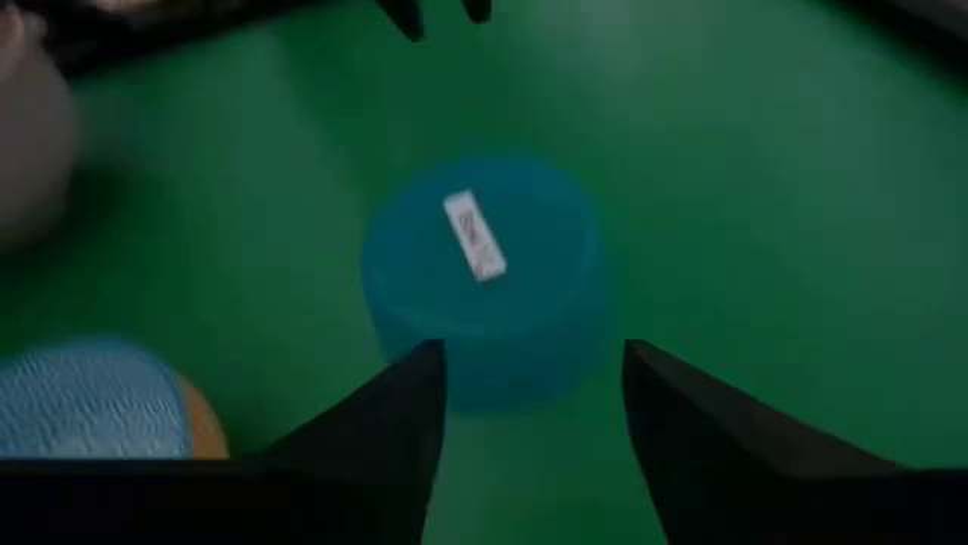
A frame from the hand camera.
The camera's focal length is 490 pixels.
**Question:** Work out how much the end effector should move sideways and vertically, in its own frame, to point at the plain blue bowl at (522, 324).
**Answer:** right: 0.2 centimeters, down: 2.1 centimeters

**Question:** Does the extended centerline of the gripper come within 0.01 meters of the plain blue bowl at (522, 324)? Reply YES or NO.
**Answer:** NO

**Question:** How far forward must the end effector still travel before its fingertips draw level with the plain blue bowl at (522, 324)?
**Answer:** 6.0 centimeters

